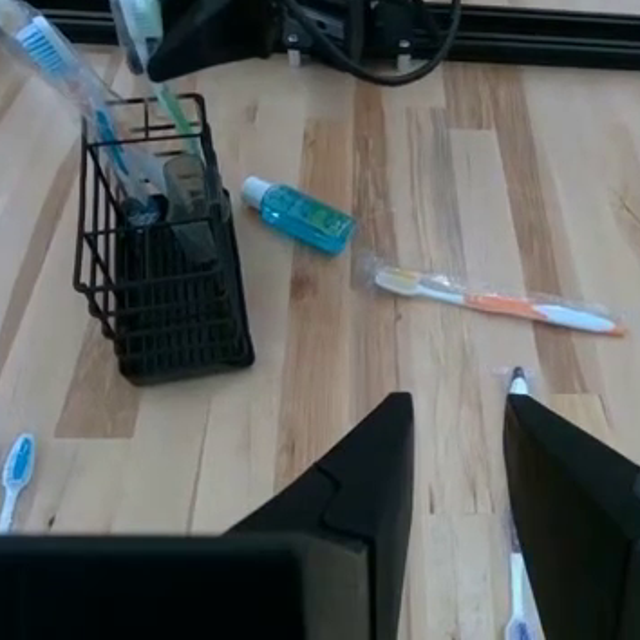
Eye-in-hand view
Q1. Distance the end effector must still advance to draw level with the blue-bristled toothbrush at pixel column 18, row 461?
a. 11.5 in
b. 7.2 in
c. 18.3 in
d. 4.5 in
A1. b.

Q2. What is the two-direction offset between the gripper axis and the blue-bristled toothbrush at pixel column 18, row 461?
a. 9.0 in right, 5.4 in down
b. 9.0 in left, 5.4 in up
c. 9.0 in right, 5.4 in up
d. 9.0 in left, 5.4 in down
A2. d.

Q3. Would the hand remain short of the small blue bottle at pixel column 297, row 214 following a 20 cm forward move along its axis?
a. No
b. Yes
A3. b.

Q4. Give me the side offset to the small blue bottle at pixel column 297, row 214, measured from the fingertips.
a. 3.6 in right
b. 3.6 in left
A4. b.

